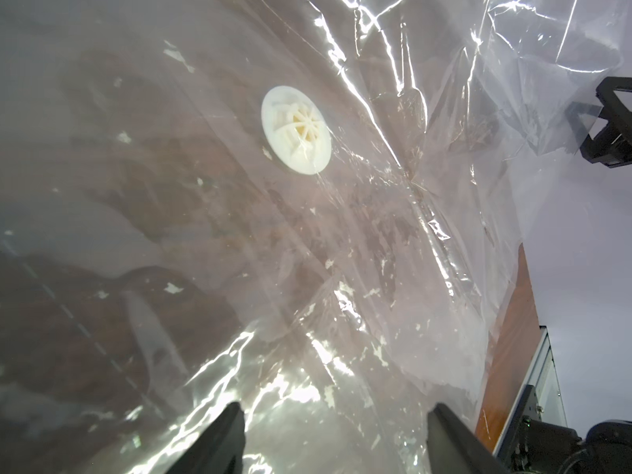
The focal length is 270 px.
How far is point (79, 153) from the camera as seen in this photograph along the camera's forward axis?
10.9 cm

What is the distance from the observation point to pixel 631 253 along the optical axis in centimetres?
41.1

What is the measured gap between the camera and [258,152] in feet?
0.502

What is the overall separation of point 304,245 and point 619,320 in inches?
25.14

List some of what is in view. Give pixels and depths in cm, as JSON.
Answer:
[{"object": "valve", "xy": [296, 131], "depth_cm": 16.8}]

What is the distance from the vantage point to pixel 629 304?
42.8cm

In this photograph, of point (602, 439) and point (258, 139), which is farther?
point (602, 439)

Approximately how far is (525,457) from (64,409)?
493 mm

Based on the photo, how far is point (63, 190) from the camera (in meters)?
0.105

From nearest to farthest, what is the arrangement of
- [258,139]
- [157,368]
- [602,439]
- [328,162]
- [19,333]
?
[19,333] < [157,368] < [258,139] < [328,162] < [602,439]

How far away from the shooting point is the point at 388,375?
20.6cm

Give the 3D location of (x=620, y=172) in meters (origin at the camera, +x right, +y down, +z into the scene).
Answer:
(0.495, -0.098, 0.400)

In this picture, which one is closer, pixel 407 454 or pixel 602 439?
pixel 407 454

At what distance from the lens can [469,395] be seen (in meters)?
0.285

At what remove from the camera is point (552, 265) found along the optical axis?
1.615ft

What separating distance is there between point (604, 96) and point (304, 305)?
0.424m

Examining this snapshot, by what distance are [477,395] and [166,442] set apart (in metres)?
0.324

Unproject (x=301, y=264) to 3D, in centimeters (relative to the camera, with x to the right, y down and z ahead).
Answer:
(-0.9, 1.7, 16.7)
